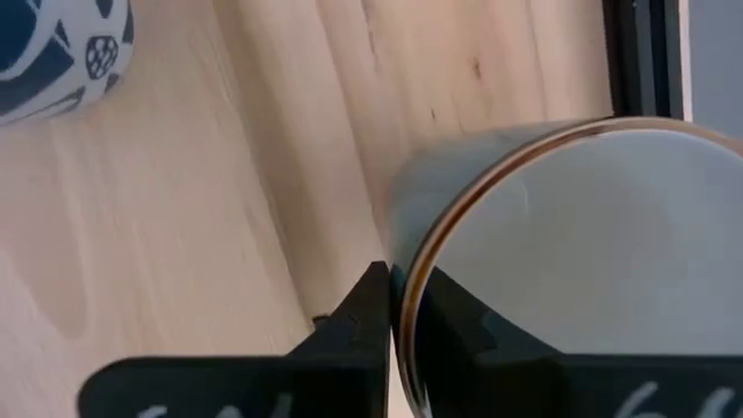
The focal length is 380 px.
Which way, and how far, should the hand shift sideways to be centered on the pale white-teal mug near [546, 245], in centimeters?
It's 4.8 cm right.
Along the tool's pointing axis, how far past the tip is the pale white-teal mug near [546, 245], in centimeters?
1.6 cm in the pointing direction.
